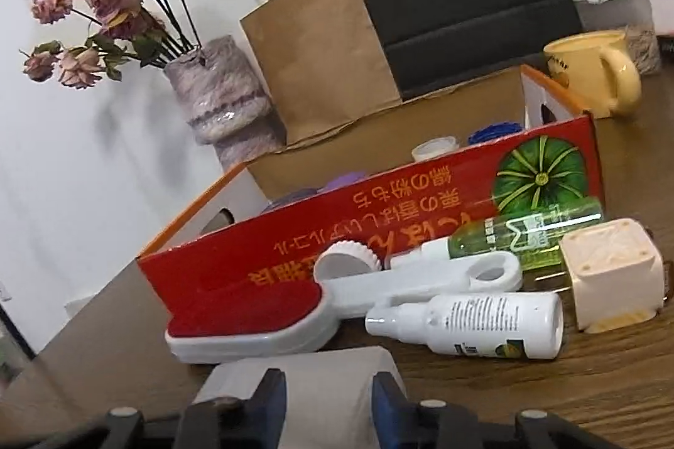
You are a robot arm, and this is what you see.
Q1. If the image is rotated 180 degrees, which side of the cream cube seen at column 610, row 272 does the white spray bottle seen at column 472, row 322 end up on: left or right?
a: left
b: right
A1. b

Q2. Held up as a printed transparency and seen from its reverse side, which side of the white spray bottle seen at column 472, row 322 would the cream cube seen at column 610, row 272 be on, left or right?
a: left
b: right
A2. a

